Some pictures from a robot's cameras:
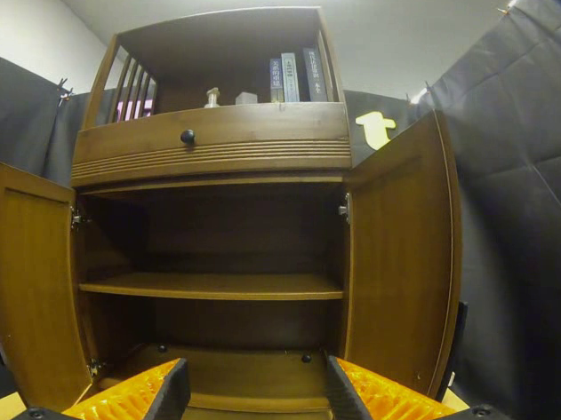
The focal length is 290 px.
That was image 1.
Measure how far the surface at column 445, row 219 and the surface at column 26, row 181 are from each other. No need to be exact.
Measured point to point, the surface at column 445, row 219 and the surface at column 26, row 181 are 57 cm apart.
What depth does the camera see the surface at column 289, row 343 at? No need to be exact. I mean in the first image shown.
Looking through the camera, the surface at column 289, row 343 is about 78 cm away.
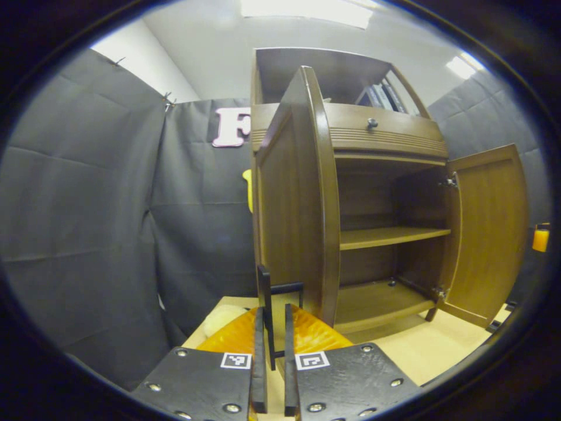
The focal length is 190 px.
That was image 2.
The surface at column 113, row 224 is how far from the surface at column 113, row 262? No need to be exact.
As the crow flies, the surface at column 113, row 262 to the surface at column 113, row 224 is 21 cm.
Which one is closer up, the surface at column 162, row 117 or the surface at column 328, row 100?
Looking at the surface at column 162, row 117 and the surface at column 328, row 100, what sits nearer the lens is the surface at column 328, row 100.
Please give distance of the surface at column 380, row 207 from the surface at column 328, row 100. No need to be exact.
The surface at column 380, row 207 and the surface at column 328, row 100 sit about 64 cm from each other.
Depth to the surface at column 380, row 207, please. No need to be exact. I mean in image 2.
The surface at column 380, row 207 appears at a camera distance of 80 cm.
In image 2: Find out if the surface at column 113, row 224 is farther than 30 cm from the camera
Yes.
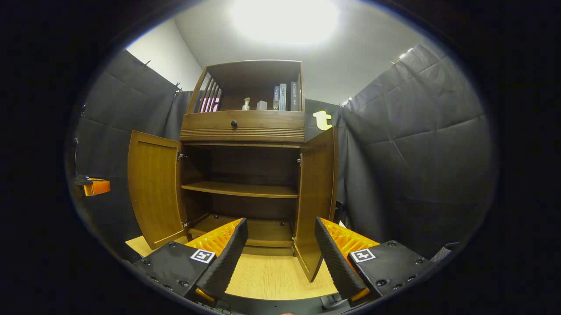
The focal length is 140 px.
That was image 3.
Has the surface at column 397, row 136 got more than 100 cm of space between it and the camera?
No.
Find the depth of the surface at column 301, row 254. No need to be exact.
Along the camera's viewing axis, the surface at column 301, row 254 is 41 cm out.
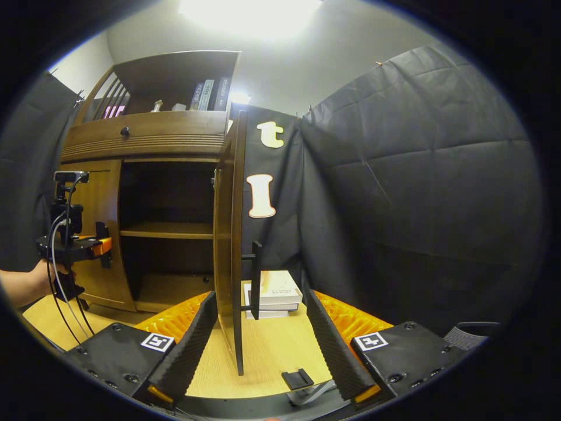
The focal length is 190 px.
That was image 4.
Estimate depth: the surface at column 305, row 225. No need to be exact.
The camera's distance to the surface at column 305, row 225 comes out to 118 cm.
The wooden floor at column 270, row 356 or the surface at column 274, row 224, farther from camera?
As for the wooden floor at column 270, row 356 and the surface at column 274, row 224, the farther away is the surface at column 274, row 224.
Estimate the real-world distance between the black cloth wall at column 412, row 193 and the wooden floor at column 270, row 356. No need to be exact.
The vector from the black cloth wall at column 412, row 193 to the wooden floor at column 270, row 356 has a length of 75 cm.
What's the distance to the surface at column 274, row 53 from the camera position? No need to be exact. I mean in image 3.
The surface at column 274, row 53 appears at a camera distance of 123 cm.
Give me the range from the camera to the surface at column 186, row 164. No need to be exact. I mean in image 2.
The camera is separated from the surface at column 186, row 164 by 108 cm.
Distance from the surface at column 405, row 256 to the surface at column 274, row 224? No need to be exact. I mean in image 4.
In the real scene, the surface at column 274, row 224 and the surface at column 405, row 256 are separated by 87 cm, point to point.
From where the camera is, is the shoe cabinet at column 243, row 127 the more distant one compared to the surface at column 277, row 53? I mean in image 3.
No.
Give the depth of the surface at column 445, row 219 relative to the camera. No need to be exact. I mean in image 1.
The surface at column 445, row 219 lies at roughly 19 cm from the camera.
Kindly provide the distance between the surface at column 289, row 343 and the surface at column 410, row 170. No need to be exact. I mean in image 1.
The distance separating the surface at column 289, row 343 and the surface at column 410, row 170 is roughly 73 cm.
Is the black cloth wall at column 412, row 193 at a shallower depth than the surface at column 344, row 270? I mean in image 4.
Yes.
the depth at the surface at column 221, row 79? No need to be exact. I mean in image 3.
The depth of the surface at column 221, row 79 is 76 cm.
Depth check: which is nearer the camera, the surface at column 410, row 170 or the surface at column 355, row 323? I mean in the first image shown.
Measured from the camera, the closer of the surface at column 410, row 170 and the surface at column 355, row 323 is the surface at column 410, row 170.
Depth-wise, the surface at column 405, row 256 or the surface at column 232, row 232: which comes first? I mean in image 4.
Of the surface at column 405, row 256 and the surface at column 232, row 232, nearest the camera position is the surface at column 232, row 232.
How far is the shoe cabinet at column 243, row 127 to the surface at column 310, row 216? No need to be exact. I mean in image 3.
The segment joining the shoe cabinet at column 243, row 127 and the surface at column 310, row 216 has a length of 44 cm.
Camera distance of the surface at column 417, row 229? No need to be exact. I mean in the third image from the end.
The depth of the surface at column 417, row 229 is 50 cm.
